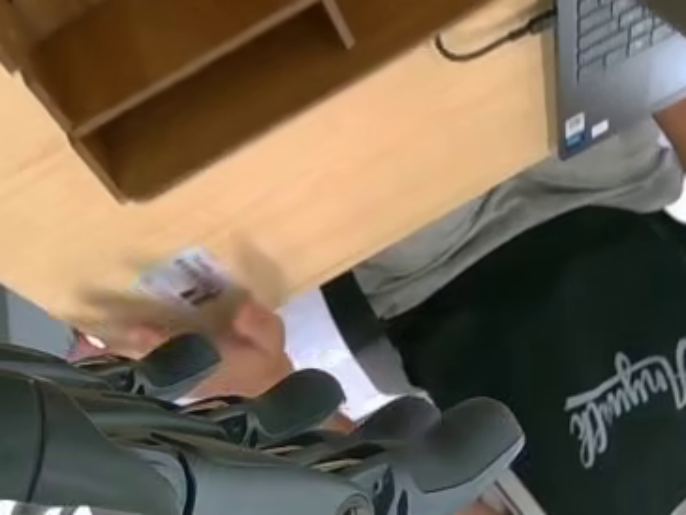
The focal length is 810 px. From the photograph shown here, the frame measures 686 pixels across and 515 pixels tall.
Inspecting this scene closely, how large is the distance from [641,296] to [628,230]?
0.317 feet

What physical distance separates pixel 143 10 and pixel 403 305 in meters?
0.800

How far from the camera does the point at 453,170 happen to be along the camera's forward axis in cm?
64.4

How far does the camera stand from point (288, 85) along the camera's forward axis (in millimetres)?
271

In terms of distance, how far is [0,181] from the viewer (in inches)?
17.51

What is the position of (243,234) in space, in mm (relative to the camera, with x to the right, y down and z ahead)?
(-74, -18, 593)

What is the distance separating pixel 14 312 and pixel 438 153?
44.27 inches

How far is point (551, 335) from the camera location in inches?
35.32

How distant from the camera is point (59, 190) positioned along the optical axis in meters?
0.471

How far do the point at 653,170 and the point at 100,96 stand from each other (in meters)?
0.919

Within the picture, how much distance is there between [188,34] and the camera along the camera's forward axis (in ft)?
0.849

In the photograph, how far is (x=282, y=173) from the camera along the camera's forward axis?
54.8 cm

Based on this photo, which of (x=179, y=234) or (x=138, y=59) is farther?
(x=179, y=234)

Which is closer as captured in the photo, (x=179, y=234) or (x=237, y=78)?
(x=237, y=78)

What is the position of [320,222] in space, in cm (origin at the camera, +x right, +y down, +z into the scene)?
(-1.8, -2.8, 62.8)

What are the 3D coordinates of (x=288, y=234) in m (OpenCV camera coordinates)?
(-0.043, -0.019, 0.622)

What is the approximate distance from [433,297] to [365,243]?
354mm

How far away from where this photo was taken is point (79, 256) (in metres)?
0.531

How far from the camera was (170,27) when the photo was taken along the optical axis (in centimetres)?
26.4

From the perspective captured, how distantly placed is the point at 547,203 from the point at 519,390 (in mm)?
229
